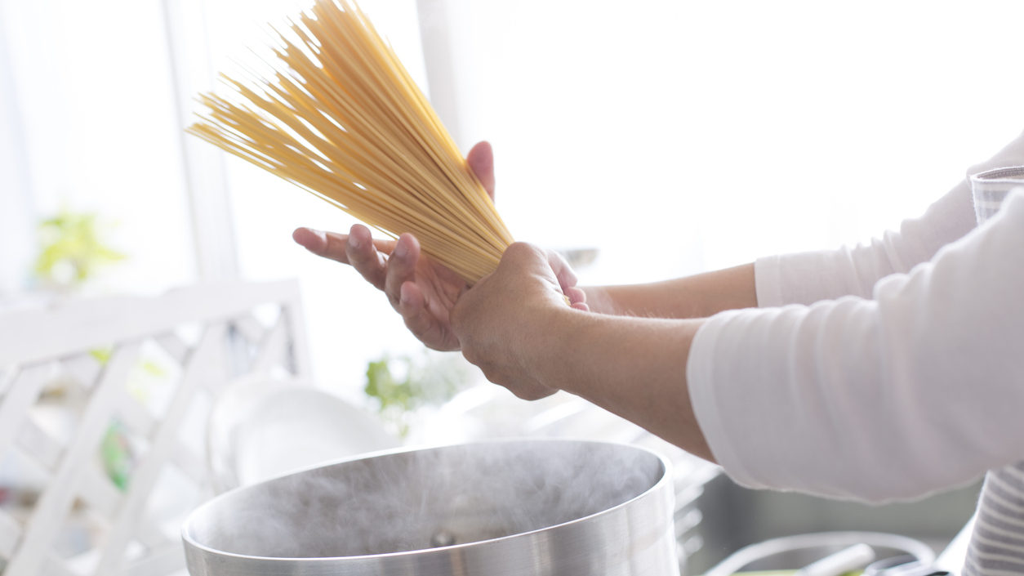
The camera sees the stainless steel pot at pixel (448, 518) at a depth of 0.72 m.
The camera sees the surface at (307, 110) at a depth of 0.73 m.
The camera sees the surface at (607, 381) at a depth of 0.58 m.
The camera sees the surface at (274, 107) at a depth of 0.73 m.
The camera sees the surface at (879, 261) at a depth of 0.84 m.
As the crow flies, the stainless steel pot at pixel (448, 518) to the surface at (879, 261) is 0.34 m.
